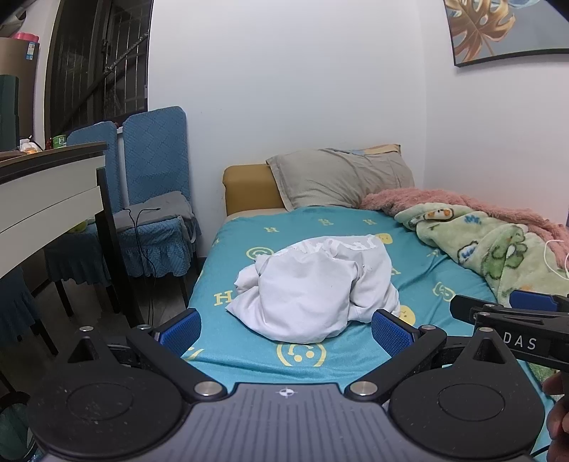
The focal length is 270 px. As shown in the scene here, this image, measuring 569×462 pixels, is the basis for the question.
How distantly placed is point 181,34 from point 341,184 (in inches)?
45.90

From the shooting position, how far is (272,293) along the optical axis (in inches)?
17.41

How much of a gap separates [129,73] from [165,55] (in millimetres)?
267

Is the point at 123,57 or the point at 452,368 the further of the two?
the point at 123,57

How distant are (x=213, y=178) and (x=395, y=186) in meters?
0.901

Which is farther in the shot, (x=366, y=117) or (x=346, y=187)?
(x=366, y=117)

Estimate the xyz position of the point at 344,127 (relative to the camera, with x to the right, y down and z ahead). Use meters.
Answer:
(0.293, -0.621, 1.249)

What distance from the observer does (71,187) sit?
1.509 ft

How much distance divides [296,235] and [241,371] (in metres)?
0.551

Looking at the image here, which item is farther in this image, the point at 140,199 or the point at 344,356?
the point at 140,199

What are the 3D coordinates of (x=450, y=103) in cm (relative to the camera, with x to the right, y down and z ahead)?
(83.7, -73.9, 102.2)

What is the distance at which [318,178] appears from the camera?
1.101 m

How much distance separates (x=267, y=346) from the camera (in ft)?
1.319

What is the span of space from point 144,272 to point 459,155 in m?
1.551

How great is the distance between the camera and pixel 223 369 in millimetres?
357

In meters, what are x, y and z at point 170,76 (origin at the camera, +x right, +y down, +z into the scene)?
(-0.605, -0.886, 1.060)

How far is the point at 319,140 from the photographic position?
1.263 metres

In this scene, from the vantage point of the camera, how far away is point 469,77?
0.814 metres

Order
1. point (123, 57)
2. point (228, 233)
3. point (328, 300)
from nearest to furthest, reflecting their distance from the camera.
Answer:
point (328, 300) → point (228, 233) → point (123, 57)

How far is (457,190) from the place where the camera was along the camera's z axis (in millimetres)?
1115

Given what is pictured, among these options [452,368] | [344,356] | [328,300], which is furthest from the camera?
[328,300]

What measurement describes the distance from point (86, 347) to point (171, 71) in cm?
145.9

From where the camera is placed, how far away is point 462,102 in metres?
0.927
